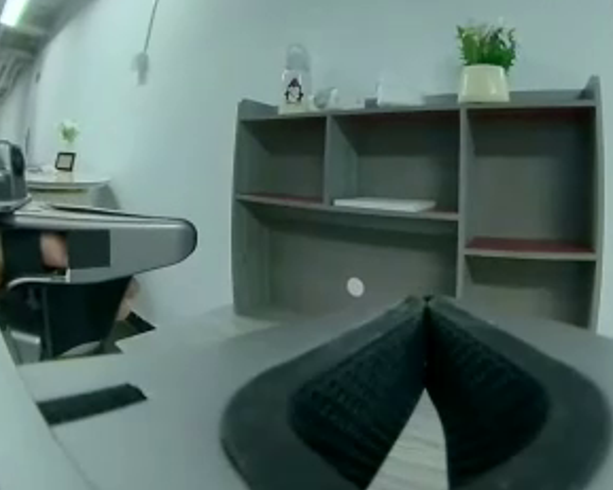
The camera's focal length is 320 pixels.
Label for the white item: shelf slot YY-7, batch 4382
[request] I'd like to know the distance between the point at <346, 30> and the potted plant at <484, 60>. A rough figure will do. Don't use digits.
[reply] forty-five centimetres
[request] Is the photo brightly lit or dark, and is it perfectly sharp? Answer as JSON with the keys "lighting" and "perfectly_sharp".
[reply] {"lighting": "bright", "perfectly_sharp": false}
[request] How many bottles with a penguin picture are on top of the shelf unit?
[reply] One bottle.
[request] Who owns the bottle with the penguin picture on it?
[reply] The photo can't tell me who owns the bottle.
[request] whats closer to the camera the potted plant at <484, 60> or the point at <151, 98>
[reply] the potted plant at <484, 60>
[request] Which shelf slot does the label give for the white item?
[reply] Shelf slot YY-7.
